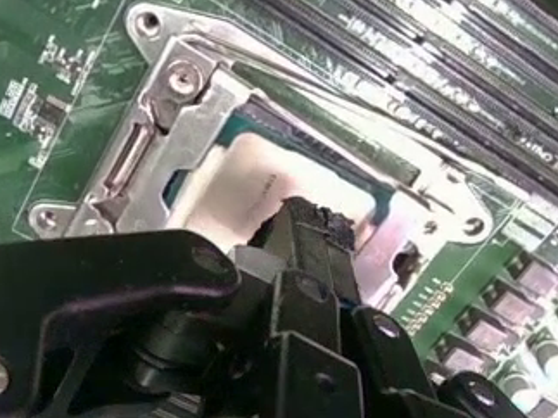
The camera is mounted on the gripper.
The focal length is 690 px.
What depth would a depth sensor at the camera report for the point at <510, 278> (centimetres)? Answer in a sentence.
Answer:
Along the camera's viewing axis, the point at <510, 278> is 18.4 centimeters out.
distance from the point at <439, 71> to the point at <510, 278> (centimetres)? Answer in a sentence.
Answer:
The distance separating the point at <439, 71> and the point at <510, 278> is roughly 6.1 centimeters.
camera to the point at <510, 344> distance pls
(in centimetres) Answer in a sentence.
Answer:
The scene depth at the point at <510, 344> is 19.4 centimeters.
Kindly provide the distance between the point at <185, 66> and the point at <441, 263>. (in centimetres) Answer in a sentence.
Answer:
The real-world distance between the point at <185, 66> and the point at <441, 263> is approximately 8.4 centimeters.
